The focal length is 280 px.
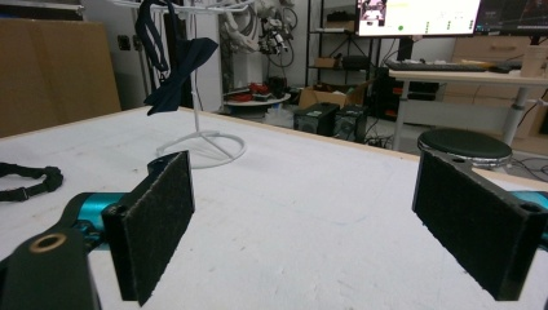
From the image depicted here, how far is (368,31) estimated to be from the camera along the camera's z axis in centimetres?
158.4

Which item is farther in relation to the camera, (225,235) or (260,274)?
(225,235)

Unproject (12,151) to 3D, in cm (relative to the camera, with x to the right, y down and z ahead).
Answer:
(-42.1, -0.4, 44.8)

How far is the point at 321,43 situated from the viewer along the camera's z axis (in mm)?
3224

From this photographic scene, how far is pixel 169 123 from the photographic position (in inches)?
23.07

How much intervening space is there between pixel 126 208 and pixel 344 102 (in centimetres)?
256.9

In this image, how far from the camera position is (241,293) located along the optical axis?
0.202 meters

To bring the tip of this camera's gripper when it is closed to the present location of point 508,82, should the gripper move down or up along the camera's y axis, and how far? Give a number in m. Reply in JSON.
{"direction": "up", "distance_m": 0.305}

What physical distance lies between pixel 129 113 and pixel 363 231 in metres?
0.616

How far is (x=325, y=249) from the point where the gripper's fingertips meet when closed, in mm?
154

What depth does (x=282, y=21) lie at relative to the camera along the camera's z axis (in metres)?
3.073

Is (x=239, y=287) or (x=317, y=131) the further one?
(x=317, y=131)

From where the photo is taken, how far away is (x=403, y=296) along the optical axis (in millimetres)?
199

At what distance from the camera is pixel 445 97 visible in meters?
2.122

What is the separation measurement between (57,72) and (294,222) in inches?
79.50

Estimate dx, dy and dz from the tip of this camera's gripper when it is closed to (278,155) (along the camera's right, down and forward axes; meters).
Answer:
(-0.002, -0.005, 0.315)

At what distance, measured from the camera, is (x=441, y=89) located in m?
2.143

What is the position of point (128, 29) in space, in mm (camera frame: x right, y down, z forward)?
(-1087, -937, 2081)

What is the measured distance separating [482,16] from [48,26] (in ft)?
7.725

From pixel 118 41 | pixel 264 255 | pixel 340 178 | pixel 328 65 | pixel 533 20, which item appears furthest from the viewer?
pixel 328 65

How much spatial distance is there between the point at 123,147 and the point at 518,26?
5.961ft

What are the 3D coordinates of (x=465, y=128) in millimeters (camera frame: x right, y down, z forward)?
(1153, -156, 1677)

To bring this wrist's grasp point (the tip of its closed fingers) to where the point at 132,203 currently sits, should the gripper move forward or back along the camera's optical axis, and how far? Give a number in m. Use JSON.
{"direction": "back", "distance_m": 0.046}

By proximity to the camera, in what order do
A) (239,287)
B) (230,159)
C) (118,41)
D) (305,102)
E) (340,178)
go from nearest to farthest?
(239,287) → (340,178) → (230,159) → (118,41) → (305,102)

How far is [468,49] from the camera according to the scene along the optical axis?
79.28 inches

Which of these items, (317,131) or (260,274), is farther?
(317,131)

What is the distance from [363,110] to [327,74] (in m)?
1.543
